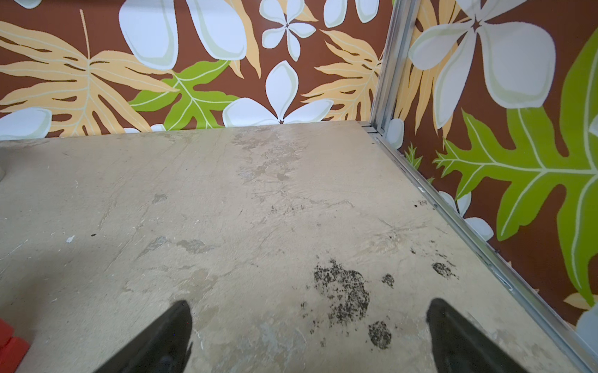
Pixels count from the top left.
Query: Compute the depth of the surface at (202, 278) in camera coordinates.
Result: 8.8 in
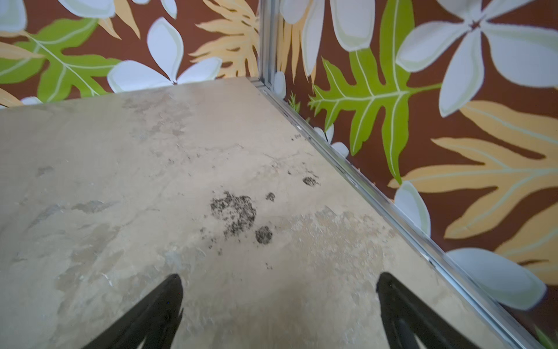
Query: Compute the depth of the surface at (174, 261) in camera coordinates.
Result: 7.2 in
